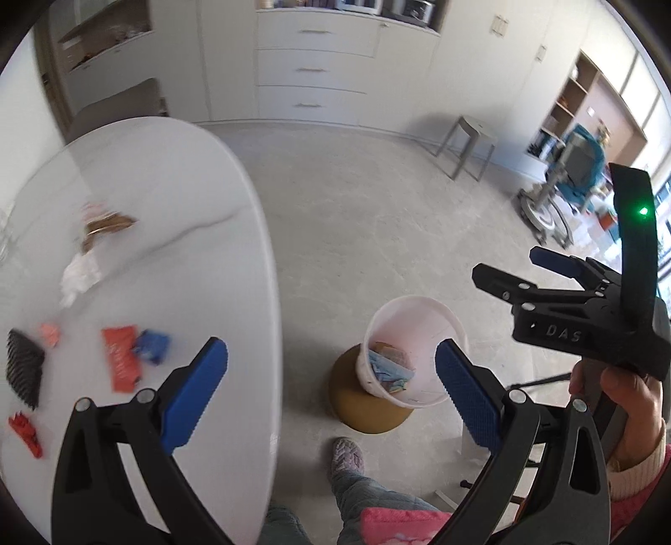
Which lies at the greater depth: the white table @ (x=168, y=188) or the spot at (x=339, y=210)?
the spot at (x=339, y=210)

From this vantage point, how far off is the white trash bin @ (x=413, y=322)?
64.2 centimeters

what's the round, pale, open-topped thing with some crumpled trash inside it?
a trash bin

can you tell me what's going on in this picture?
someone is holding a black gripper with blue pads near a white table scattered with crumpled wrappers, with a trash bin beside it and white cabinets in the background.

What depth does the camera see the red wrapper @ (x=119, y=358) at?
20.1 centimeters

The blue wrapper @ (x=151, y=345) is it farther from camera than the grey stool @ (x=467, y=144)? (Y/N)
N

